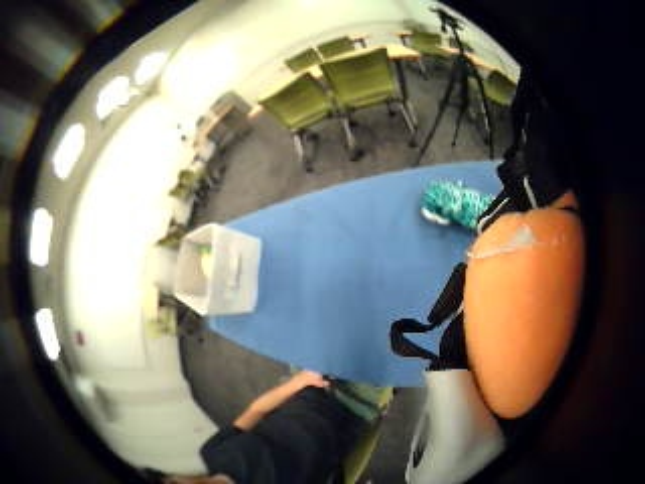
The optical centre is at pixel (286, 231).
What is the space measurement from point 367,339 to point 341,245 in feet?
0.703

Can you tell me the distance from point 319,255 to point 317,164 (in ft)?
3.653

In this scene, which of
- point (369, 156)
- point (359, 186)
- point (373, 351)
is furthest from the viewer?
point (369, 156)

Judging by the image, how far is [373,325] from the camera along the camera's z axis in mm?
259

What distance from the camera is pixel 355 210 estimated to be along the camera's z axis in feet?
1.096

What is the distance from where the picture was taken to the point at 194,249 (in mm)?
598

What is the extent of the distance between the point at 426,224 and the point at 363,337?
0.857 feet

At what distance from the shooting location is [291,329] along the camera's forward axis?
0.366 metres

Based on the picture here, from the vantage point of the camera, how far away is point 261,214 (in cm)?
51.6

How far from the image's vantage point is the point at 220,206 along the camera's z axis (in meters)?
2.145

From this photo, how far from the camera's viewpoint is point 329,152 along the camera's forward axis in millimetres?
1211

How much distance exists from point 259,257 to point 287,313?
187mm

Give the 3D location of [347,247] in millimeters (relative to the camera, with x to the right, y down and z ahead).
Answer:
(134, 34, 329)

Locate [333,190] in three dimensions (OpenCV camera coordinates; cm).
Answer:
(11.8, -10.3, 37.7)

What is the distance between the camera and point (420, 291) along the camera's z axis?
223 mm

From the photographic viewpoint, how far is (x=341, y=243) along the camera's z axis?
339mm

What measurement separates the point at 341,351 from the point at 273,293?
233mm

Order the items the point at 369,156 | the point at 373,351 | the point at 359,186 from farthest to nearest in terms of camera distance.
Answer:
the point at 369,156, the point at 359,186, the point at 373,351

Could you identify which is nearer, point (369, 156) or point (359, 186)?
point (359, 186)

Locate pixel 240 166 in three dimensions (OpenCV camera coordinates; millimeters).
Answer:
(-653, -936, 2090)

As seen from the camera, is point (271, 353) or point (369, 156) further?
point (369, 156)

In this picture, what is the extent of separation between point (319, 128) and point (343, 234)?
4.774ft

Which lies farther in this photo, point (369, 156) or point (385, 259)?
point (369, 156)
